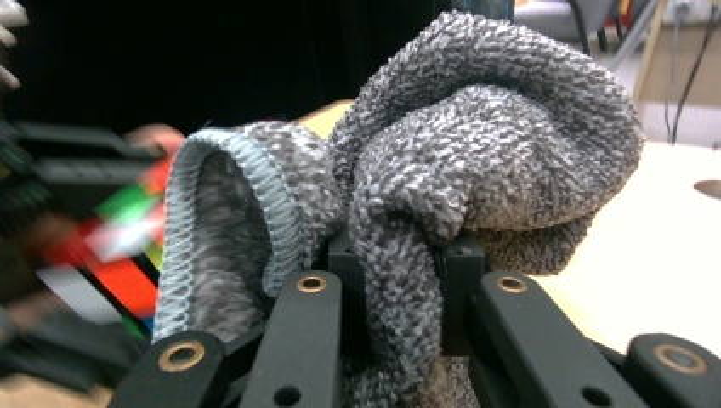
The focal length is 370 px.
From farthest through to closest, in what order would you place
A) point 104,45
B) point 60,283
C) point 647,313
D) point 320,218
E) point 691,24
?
1. point 691,24
2. point 104,45
3. point 647,313
4. point 60,283
5. point 320,218

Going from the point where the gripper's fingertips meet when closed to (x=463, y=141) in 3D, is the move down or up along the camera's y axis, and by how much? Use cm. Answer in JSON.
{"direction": "up", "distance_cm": 1.9}

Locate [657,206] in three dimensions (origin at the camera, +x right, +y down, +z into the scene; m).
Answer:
(0.266, 0.003, 0.328)

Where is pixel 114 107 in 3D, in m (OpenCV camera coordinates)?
(-0.619, -0.242, 0.928)

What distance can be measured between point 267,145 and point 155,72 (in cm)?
108.0

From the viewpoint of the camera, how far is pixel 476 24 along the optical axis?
0.082 m

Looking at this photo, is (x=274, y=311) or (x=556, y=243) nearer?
(x=274, y=311)

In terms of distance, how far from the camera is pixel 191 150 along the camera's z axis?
0.304 feet

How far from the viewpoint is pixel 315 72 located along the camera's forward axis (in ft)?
4.543

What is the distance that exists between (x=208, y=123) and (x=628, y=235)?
1.098m

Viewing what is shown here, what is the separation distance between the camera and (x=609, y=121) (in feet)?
0.262

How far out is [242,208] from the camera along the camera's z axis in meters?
0.095

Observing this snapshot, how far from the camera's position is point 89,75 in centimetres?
87.3

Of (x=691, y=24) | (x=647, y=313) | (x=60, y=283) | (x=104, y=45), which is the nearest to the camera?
(x=60, y=283)

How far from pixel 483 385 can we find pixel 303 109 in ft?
4.587

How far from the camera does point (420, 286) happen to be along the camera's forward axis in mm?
73

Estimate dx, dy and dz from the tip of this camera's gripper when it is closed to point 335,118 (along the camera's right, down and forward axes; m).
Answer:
(-0.049, -0.151, 0.512)

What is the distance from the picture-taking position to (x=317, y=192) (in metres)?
0.087

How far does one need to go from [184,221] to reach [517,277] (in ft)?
0.257

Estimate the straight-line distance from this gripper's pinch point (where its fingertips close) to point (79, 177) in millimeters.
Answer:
119

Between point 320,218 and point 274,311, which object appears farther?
point 320,218

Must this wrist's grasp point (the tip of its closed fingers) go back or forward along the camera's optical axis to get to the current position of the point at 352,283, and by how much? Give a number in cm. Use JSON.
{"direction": "back", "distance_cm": 3.6}

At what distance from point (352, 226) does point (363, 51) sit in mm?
1487

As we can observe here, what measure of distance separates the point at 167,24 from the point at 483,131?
112.9 cm

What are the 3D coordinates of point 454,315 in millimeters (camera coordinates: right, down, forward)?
(20, 23, 77)

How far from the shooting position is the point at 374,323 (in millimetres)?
76

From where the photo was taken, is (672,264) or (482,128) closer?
(482,128)
